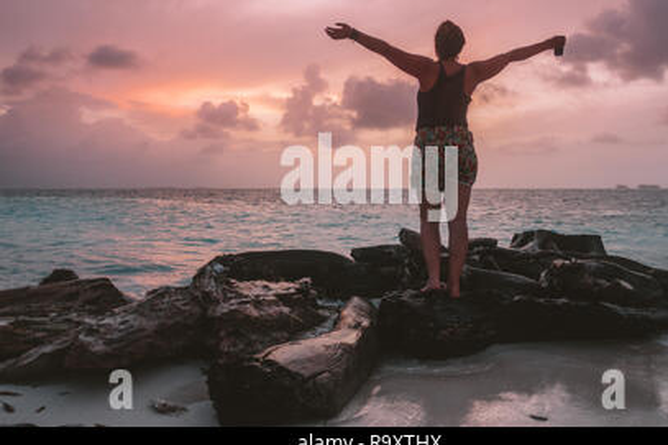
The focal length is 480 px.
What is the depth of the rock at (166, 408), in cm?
329.1
